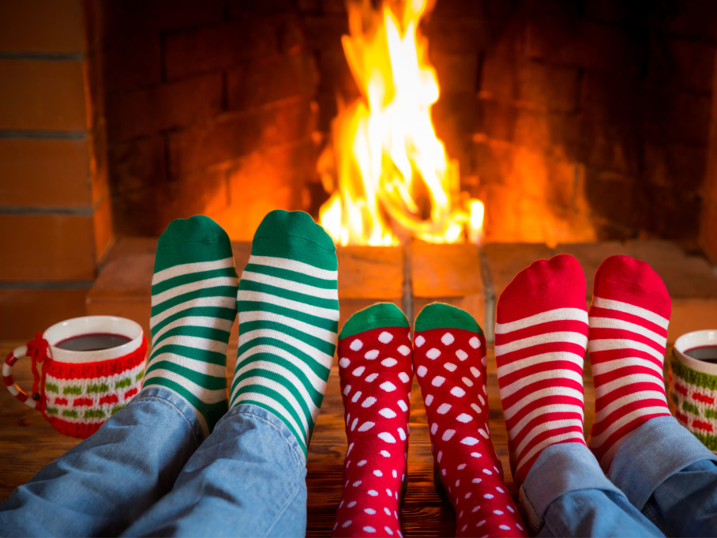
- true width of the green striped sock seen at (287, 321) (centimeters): 9.1
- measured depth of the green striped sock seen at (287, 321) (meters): 1.119
